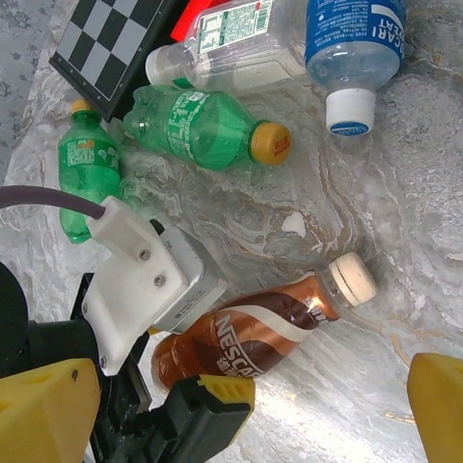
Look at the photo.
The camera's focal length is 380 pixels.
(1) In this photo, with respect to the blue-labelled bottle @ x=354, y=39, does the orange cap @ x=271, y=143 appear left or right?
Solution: left
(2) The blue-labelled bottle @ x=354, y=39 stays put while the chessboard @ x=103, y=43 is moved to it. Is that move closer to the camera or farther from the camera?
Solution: closer
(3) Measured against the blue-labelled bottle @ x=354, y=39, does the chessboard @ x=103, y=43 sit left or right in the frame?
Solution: left
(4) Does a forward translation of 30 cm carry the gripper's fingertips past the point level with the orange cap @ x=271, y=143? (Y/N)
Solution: Y
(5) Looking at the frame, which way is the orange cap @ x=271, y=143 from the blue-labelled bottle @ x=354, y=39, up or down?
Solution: down
